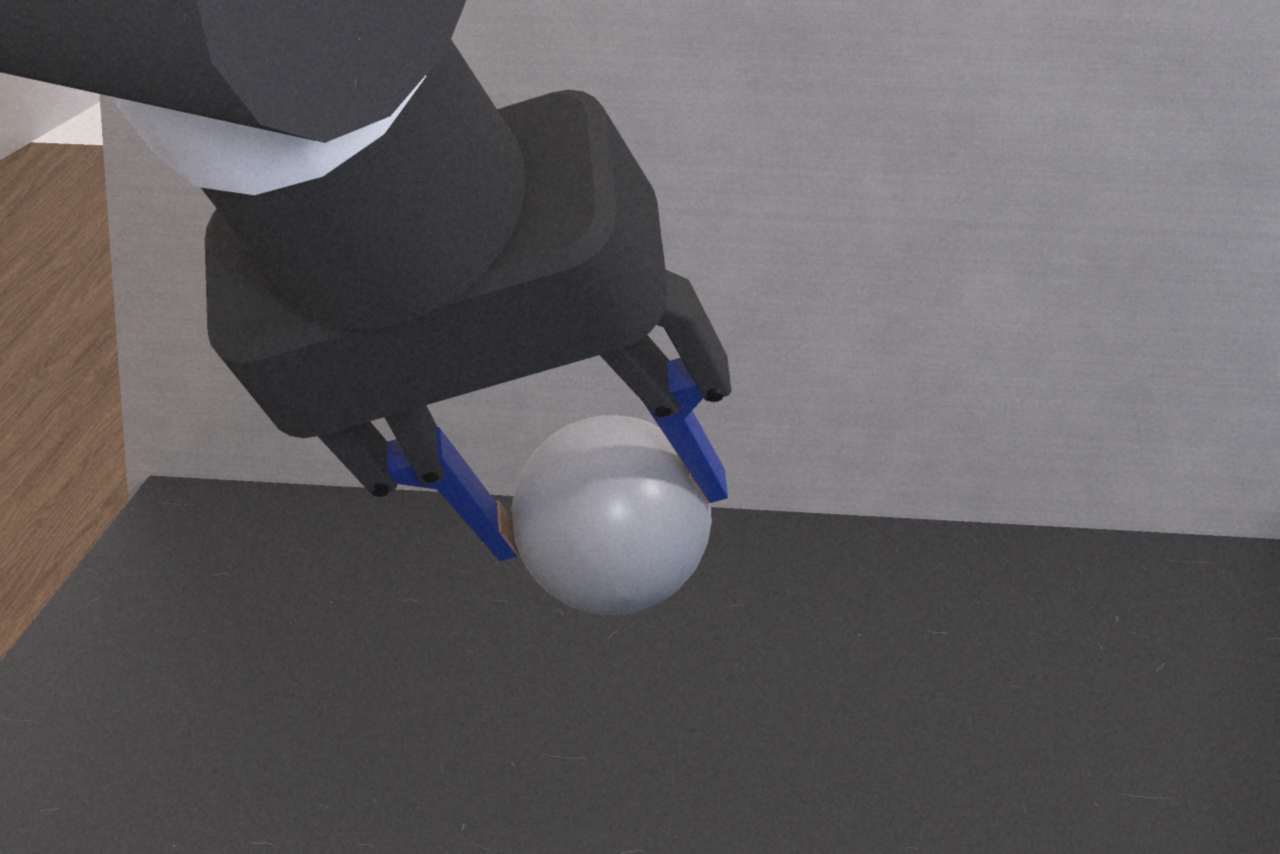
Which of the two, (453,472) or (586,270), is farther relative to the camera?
(453,472)

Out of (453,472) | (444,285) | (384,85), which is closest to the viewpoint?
(384,85)

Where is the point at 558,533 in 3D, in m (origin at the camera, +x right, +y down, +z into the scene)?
(-0.023, 0.030, 1.143)

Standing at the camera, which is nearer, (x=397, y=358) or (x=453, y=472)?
(x=397, y=358)

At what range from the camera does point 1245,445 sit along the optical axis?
1892mm

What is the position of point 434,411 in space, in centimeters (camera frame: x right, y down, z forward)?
(-9.8, -0.7, 196.6)

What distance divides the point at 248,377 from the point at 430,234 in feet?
0.253

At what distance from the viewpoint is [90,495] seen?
421.7cm

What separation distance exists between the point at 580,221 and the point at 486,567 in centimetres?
87.9

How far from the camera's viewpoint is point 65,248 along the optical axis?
4.947 metres

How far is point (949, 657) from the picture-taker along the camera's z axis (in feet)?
5.879

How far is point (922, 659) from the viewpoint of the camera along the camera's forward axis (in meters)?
1.791

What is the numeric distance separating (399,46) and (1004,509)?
1.030 m

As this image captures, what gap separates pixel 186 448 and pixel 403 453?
34.65 inches

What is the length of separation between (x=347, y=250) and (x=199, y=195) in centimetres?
96.3

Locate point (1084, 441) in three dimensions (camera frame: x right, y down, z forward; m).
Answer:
(0.206, 0.007, 1.907)

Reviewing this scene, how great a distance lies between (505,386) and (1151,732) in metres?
0.393

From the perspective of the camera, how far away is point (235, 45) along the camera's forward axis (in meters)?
0.885

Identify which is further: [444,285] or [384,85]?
[444,285]

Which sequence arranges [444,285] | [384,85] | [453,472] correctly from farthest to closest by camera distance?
1. [453,472]
2. [444,285]
3. [384,85]

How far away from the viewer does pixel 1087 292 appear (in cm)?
188.0

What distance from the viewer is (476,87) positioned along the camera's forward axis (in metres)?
1.013

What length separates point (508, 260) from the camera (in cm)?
102.6
